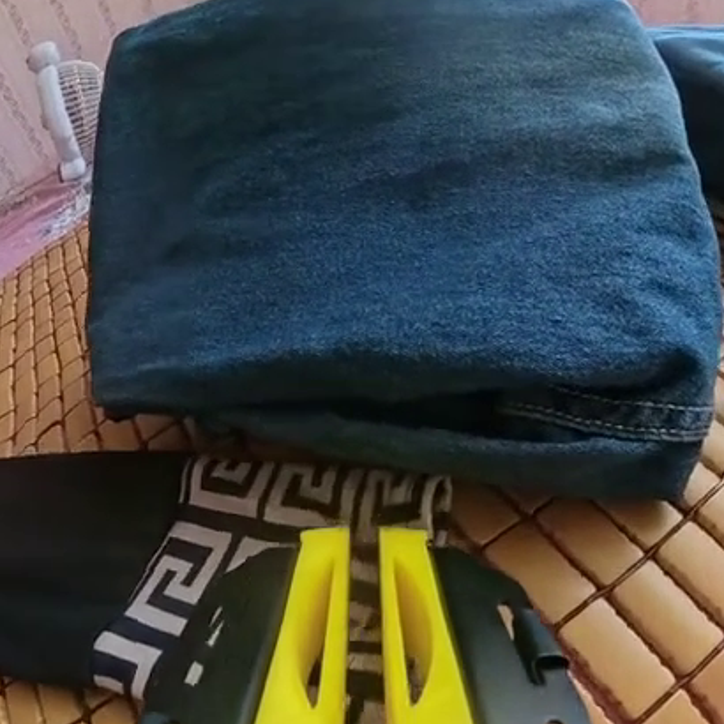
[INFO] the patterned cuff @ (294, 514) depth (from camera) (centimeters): 17.5
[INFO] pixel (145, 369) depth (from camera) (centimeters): 17.5
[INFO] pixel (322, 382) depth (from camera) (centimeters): 15.0
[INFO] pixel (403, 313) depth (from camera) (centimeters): 15.3
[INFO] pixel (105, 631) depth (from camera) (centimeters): 15.3
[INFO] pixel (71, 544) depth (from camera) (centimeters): 18.9
